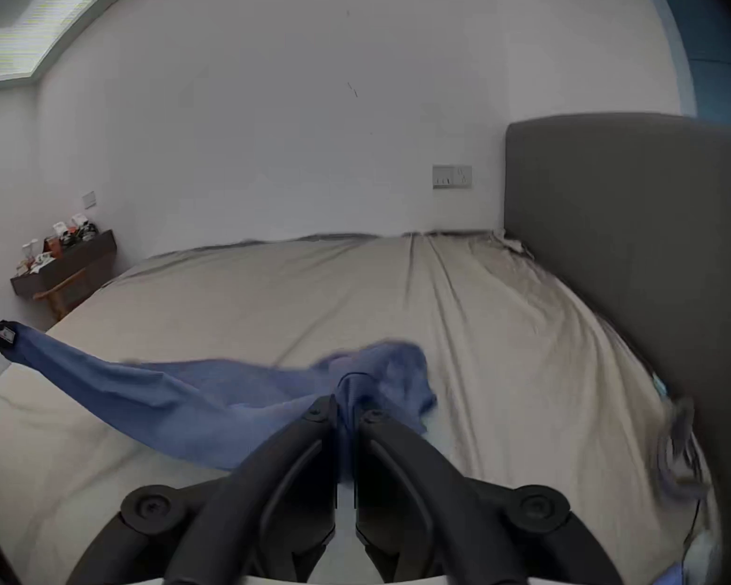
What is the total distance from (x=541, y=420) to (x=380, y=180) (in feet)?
3.400

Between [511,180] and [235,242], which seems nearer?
[511,180]

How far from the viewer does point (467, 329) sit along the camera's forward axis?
0.543 meters

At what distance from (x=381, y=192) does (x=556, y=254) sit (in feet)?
2.423

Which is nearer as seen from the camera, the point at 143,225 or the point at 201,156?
the point at 201,156

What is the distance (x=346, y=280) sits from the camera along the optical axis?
79.0 centimetres

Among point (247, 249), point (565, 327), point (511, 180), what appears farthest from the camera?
point (247, 249)

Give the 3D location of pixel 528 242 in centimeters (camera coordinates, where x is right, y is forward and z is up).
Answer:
(61.6, 88.7, 18.5)

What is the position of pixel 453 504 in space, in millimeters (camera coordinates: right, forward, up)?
(22, 48, -50)

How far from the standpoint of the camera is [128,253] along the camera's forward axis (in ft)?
4.109

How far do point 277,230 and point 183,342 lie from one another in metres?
0.780

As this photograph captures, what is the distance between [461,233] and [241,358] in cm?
105.7

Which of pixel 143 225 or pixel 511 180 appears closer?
pixel 511 180

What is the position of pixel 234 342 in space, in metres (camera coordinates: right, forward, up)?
(-0.291, 0.544, -0.112)

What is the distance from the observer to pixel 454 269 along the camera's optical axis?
81.6 cm

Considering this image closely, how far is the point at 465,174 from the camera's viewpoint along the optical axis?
1.059m

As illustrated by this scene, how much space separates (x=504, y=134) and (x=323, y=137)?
2.603ft

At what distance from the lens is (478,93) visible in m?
0.875

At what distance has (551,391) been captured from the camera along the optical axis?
0.369 metres

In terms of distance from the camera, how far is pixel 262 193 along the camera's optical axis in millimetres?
1114

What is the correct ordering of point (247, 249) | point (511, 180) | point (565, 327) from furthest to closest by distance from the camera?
point (247, 249)
point (511, 180)
point (565, 327)

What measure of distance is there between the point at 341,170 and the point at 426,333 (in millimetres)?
830

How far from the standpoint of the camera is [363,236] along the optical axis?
119.8cm
